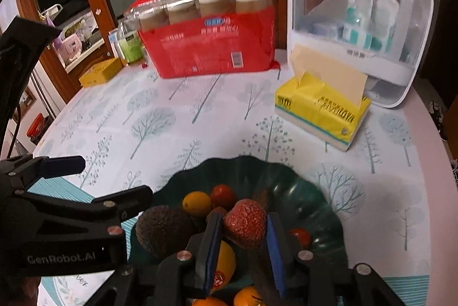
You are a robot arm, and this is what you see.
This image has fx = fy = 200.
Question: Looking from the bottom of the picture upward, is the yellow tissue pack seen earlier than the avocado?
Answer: No.

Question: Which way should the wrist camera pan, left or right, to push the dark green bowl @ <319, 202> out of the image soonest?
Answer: Left.

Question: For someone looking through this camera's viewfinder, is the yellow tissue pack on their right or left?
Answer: Right.

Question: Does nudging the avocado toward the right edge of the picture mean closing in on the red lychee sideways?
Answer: Yes.

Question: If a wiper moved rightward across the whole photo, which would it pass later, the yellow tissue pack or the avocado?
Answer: The yellow tissue pack.

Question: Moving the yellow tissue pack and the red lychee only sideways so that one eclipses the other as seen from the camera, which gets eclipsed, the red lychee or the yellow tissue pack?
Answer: The yellow tissue pack.

